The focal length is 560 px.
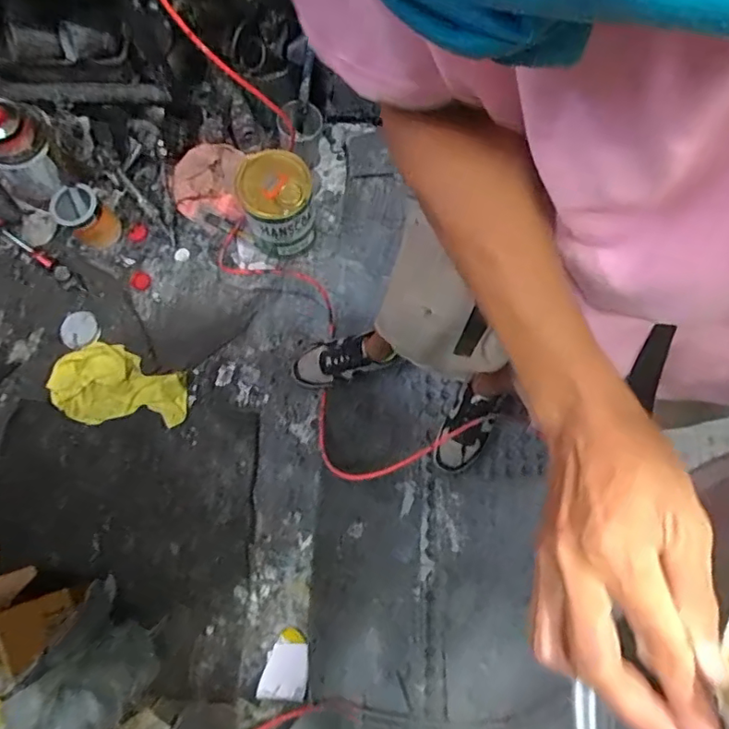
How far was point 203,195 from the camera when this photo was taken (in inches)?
55.56

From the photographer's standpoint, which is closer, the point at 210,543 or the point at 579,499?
the point at 579,499

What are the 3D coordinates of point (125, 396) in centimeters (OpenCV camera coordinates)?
(-56.1, 7.5, 131.7)

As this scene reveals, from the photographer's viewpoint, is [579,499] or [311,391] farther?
[311,391]

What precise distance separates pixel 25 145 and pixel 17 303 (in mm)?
379

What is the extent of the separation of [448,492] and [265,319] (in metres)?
0.591

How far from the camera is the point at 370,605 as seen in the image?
3.894 feet

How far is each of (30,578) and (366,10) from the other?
3.998 feet

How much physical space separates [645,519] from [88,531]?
1.225 meters

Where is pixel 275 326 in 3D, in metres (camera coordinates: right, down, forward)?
(-0.215, -0.093, 1.360)

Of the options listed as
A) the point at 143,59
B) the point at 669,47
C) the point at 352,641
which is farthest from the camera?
the point at 143,59

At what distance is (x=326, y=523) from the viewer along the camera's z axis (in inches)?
48.60

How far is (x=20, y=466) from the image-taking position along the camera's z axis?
49.37 inches

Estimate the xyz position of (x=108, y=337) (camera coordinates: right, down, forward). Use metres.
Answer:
(-0.617, -0.066, 1.354)

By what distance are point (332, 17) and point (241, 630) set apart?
118.3 centimetres

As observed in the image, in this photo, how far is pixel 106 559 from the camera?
1.190 metres

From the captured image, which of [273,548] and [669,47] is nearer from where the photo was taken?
[669,47]

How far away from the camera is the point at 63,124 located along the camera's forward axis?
1.330 meters

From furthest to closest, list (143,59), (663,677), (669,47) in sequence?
(143,59) → (663,677) → (669,47)

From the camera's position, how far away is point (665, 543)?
26.9cm

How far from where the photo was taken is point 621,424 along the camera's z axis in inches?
11.77

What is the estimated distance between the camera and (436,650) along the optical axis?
115.9 centimetres

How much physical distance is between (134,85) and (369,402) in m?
0.951
